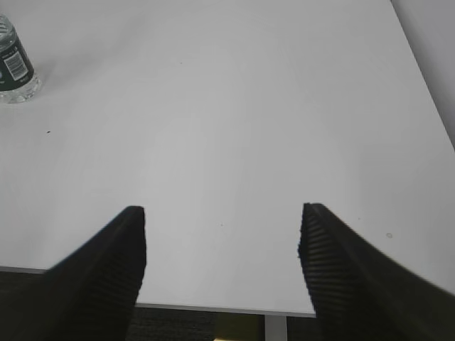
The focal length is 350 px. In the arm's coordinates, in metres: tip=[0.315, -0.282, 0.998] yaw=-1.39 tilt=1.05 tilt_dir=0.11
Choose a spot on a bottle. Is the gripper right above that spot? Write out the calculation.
Bottle: pixel (19, 81)
Where the gripper would land: (193, 339)
Gap right in the image ≈ -0.222 m
Gap up in the image ≈ 0.281 m
Image right, in the arm's axes = (cos(yaw), sin(yaw)) = (cos(-1.39), sin(-1.39)) = (0.180, -0.984)
Image up, in the arm's axes = (-sin(yaw), cos(yaw)) = (0.984, 0.180)
Move = gap right × image right + gap up × image up = -0.222 × (0.180, -0.984) + 0.281 × (0.984, 0.180) = (0.237, 0.269) m
New position = tip + move = (0.315, -0.282) + (0.237, 0.269) = (0.552, -0.013) m
Distance to move = √(0.237² + 0.269²) = 0.359 m
Lined up (within 0.02 m)? 0.359 ≥ 0.02, so no
